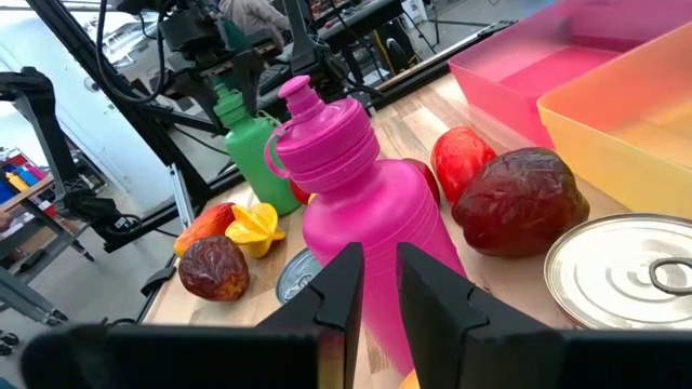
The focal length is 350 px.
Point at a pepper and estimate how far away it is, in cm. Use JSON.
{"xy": [253, 231], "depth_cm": 44.6}
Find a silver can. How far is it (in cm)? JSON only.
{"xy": [619, 260], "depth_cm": 19.3}
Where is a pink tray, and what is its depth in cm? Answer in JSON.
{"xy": [582, 31], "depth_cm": 50.7}
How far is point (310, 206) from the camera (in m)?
0.19
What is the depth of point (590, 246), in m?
0.21
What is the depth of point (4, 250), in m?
3.06
